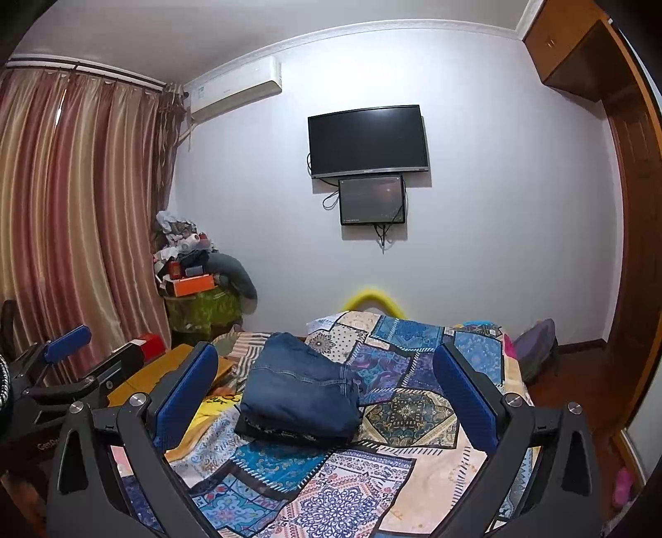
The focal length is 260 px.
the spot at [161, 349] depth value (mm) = 1062
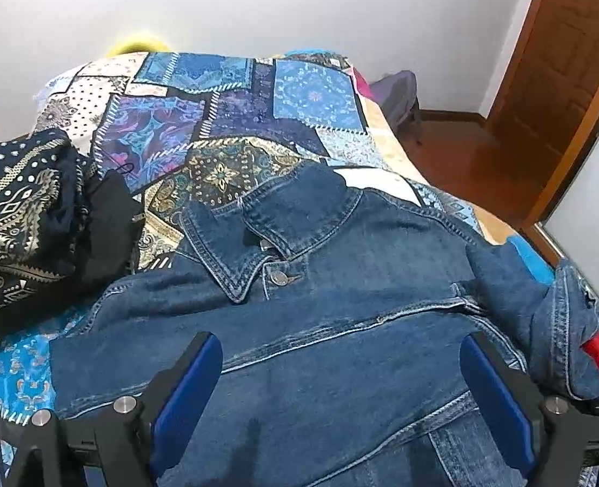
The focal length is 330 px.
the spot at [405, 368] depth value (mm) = 195
